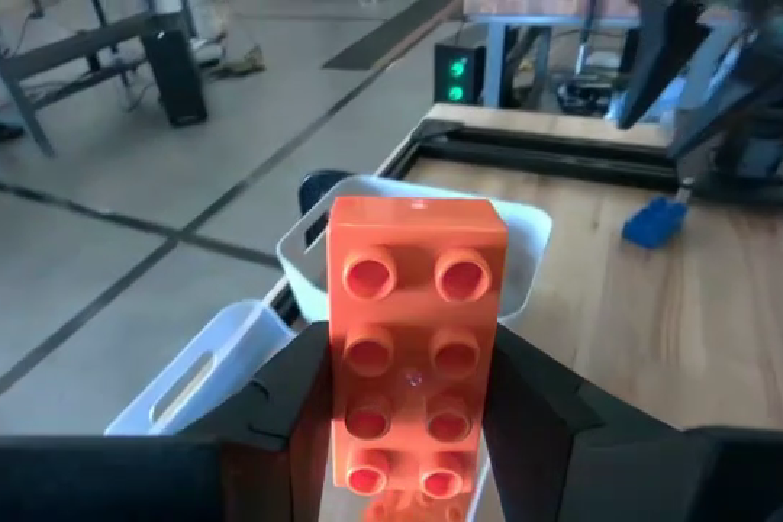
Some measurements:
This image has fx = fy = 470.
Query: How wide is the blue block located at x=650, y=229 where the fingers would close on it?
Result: Around 40 millimeters
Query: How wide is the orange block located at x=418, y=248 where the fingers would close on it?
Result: Around 30 millimeters
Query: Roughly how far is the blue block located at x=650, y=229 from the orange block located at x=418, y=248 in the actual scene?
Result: Around 464 millimeters
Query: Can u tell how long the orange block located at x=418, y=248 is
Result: Around 62 millimeters
